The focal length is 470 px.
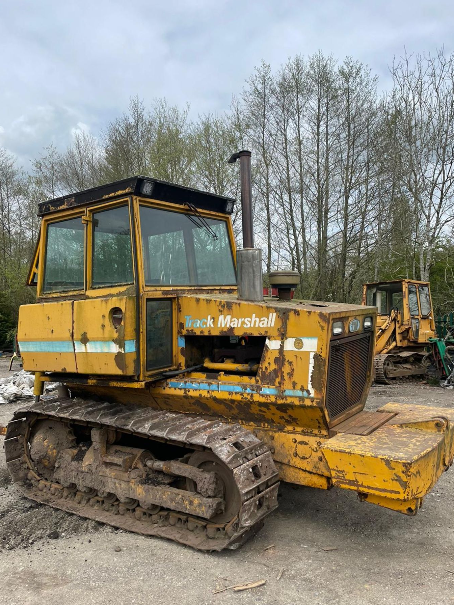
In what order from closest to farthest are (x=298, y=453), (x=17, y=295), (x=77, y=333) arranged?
(x=298, y=453)
(x=77, y=333)
(x=17, y=295)

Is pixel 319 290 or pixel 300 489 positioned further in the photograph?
pixel 319 290

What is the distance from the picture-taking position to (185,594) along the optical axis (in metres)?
3.04

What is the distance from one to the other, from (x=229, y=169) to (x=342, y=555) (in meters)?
16.3

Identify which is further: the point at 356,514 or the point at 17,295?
the point at 17,295

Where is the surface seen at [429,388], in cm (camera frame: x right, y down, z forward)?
(470, 199, 1095)

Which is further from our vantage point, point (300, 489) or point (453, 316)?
point (453, 316)

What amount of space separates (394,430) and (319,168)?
578 inches

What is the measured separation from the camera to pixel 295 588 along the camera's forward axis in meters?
3.06

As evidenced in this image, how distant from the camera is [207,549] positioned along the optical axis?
11.3 feet

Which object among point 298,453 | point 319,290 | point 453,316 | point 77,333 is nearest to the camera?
point 298,453

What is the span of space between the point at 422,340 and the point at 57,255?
9876 millimetres

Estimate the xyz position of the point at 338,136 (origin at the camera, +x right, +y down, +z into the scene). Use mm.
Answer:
(3992, -5932, 16966)

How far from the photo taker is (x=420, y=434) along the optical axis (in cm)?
360

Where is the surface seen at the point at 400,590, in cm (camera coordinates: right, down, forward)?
(112, 185, 301)

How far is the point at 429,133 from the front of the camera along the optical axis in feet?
52.7

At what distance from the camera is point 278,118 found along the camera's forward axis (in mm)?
17820

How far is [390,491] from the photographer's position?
302 centimetres

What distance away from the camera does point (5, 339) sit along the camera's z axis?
72.3ft

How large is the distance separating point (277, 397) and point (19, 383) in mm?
8697

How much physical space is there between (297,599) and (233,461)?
918 millimetres

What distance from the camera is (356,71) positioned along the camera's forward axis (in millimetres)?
16864

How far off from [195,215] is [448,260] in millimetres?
14252
